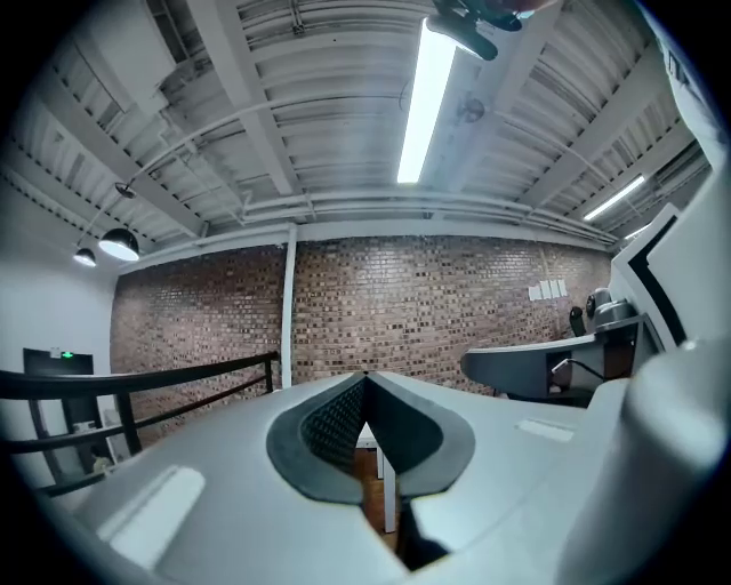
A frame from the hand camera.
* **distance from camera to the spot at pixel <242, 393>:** 1.68 metres
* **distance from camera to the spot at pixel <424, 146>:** 0.99 metres
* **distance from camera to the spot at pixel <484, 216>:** 2.28 metres
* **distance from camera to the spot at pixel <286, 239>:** 2.16 metres
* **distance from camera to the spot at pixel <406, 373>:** 1.82 metres
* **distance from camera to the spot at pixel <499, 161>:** 1.56 metres
